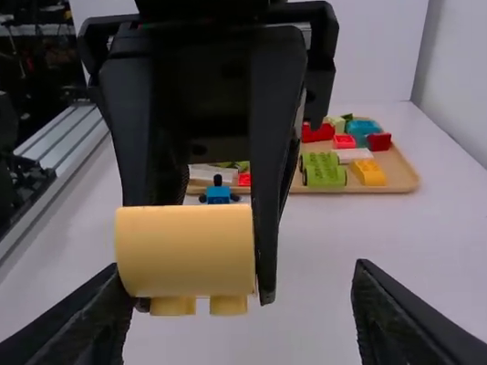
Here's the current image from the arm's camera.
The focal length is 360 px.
Operator: For the TCP to reach the pale yellow block located at (176, 250), what translation is needed in the TCP frame? Use m.
Robot: left by 0.014 m / up by 0.018 m / back by 0.009 m
